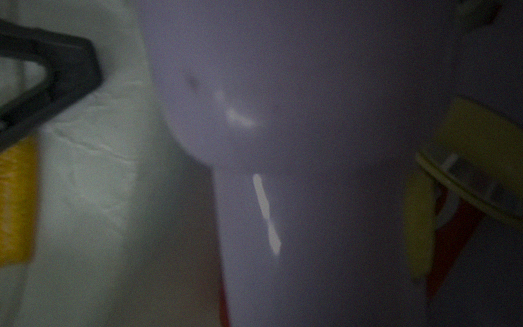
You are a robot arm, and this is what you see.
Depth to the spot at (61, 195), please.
Approx. 0.142 meters.
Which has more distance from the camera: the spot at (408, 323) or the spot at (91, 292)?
The spot at (91, 292).
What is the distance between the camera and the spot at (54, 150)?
Approx. 0.143 meters.
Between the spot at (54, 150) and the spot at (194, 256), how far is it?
Approx. 0.060 meters.
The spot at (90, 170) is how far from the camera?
Approx. 0.141 meters.
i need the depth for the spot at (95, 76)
Approx. 0.138 meters.
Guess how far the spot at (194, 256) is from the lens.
Approx. 0.160 meters.
